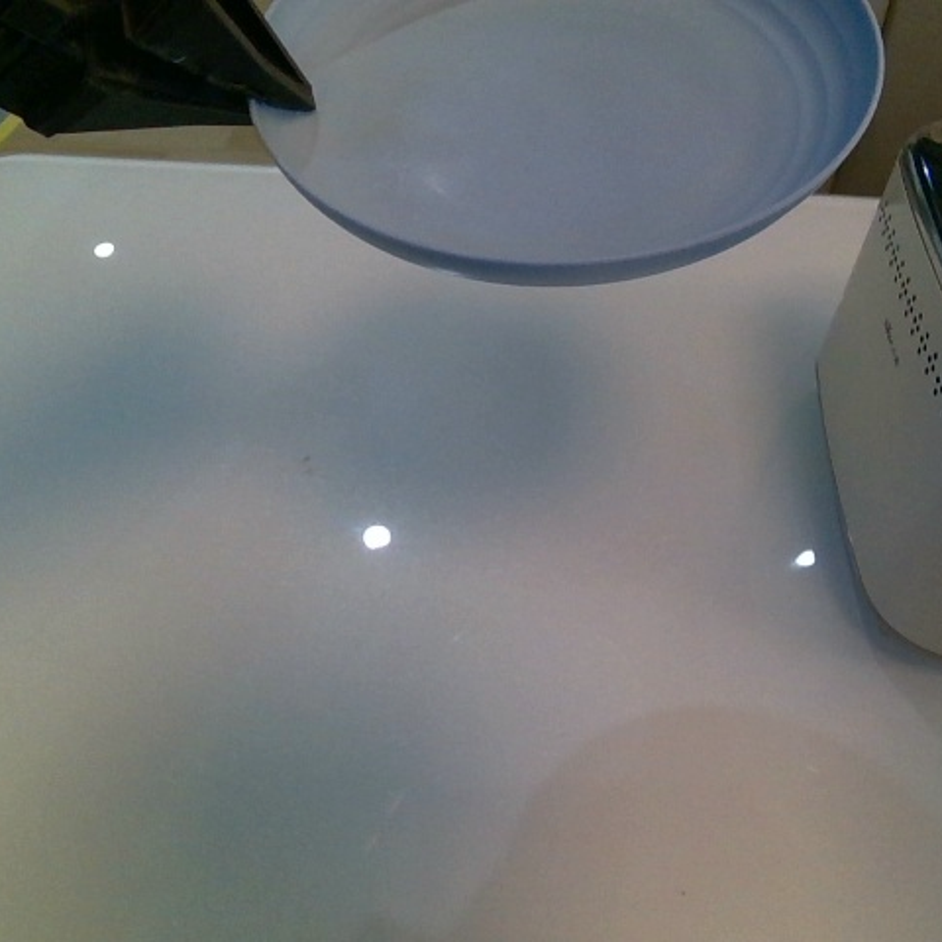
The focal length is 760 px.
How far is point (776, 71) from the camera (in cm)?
27.6
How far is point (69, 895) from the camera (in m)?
0.356
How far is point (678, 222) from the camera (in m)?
0.241
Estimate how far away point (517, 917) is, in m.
0.351
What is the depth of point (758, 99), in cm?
27.2
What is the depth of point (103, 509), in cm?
50.2
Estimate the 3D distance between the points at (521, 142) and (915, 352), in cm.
23.6
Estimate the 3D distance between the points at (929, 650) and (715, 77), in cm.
30.6
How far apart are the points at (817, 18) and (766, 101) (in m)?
0.031
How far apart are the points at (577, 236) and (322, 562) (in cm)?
29.9
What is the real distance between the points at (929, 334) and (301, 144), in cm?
29.2
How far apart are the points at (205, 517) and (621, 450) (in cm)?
27.9
